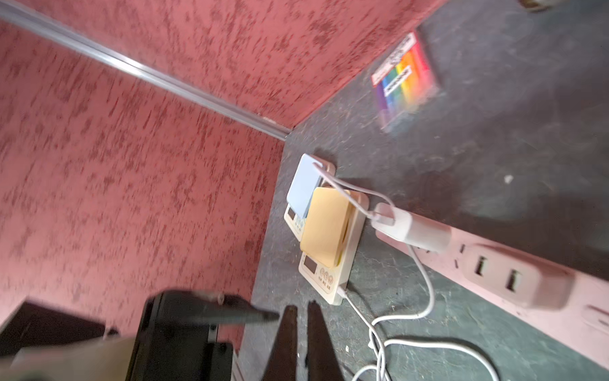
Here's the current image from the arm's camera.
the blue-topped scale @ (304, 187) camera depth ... 52.6 cm
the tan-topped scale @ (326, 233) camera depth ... 39.9 cm
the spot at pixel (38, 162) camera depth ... 54.8 cm
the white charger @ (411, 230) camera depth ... 20.2 cm
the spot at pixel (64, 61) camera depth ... 59.6 cm
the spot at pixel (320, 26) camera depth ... 45.9 cm
